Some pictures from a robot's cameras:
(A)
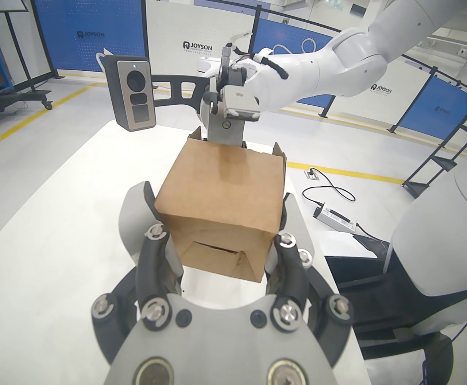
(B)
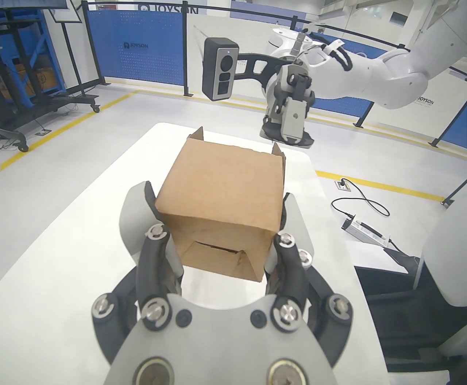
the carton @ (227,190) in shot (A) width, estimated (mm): 77
